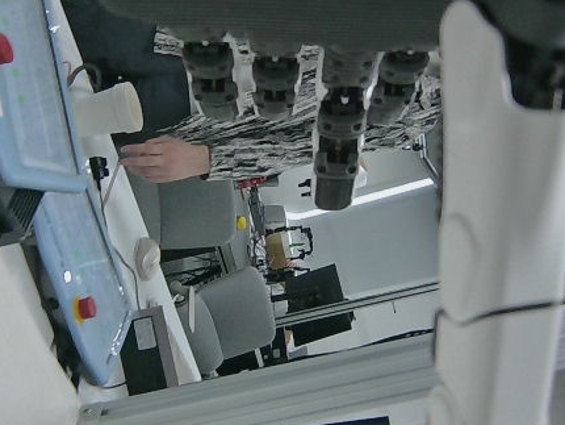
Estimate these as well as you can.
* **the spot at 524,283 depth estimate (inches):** 3.5
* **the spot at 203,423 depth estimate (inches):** 25.7
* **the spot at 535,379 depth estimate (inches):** 3.8
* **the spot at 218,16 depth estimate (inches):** 3.5
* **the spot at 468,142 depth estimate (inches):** 3.2
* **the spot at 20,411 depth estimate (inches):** 22.5
